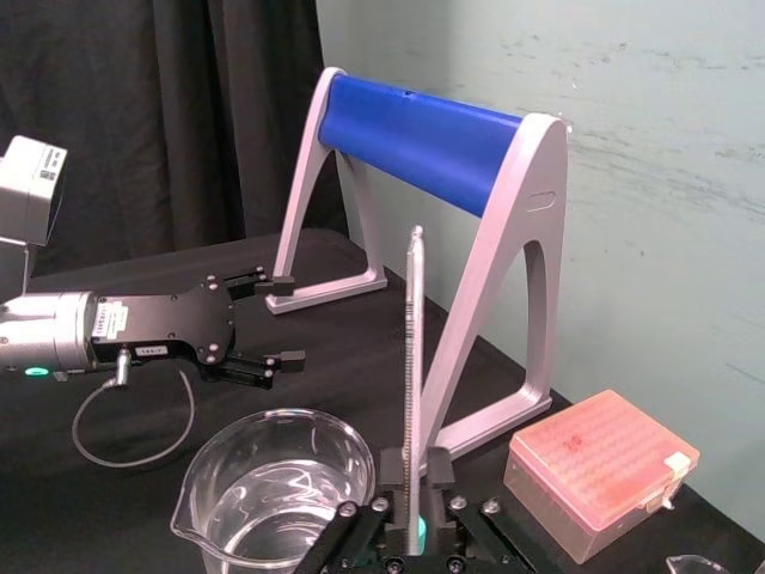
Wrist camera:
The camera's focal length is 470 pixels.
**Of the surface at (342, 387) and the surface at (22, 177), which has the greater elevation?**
the surface at (22, 177)

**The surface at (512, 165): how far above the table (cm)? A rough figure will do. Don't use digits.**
twenty-four centimetres

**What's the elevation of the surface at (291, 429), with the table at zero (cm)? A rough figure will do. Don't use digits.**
eleven centimetres

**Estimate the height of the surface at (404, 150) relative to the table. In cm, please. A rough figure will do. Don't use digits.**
twenty-three centimetres

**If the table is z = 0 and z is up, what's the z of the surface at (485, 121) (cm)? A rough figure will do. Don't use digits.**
twenty-six centimetres

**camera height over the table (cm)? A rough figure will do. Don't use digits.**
thirty-two centimetres

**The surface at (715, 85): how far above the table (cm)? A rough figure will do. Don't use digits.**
twenty-eight centimetres

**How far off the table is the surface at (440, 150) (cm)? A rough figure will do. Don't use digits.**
twenty-four centimetres

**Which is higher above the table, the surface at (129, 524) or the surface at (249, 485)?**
the surface at (249, 485)

